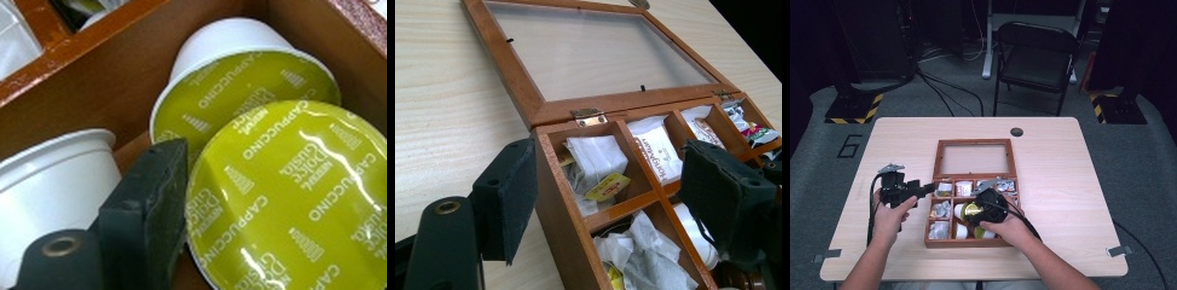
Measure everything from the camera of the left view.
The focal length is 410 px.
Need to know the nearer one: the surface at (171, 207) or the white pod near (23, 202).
the surface at (171, 207)
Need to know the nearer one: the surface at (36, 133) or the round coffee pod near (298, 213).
the round coffee pod near (298, 213)
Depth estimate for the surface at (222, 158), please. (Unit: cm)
It's 9.5 centimetres away.
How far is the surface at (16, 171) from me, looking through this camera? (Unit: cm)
It's roughly 10.2 centimetres from the lens.
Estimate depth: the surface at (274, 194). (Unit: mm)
The camera is 93 millimetres from the surface at (274, 194).
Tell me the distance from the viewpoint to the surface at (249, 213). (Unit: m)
About 0.094 metres from the camera.
